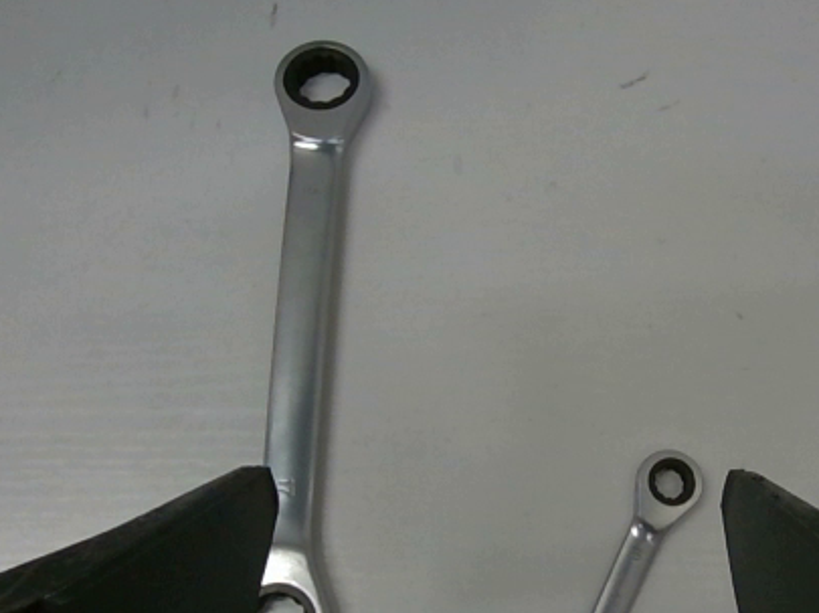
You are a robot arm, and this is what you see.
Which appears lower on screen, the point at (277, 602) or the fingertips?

The point at (277, 602)

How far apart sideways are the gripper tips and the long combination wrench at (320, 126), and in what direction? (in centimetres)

Left 7.2 cm

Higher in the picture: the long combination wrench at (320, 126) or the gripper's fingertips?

The long combination wrench at (320, 126)

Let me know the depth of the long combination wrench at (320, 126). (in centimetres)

29.5 cm

